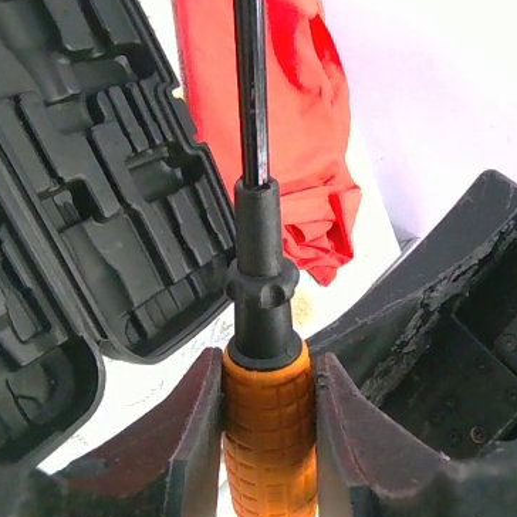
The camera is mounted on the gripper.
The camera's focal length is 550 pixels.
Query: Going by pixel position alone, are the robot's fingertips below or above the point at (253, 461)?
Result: above
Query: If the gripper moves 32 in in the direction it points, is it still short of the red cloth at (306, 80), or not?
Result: no
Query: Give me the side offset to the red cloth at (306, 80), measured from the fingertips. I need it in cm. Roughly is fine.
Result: 3 cm right
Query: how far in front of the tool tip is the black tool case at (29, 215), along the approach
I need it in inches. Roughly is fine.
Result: 5 in
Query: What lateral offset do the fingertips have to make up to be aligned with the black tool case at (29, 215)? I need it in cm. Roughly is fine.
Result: 13 cm left
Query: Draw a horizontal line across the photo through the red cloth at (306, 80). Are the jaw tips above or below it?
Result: below
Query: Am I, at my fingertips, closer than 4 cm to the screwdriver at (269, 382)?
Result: yes
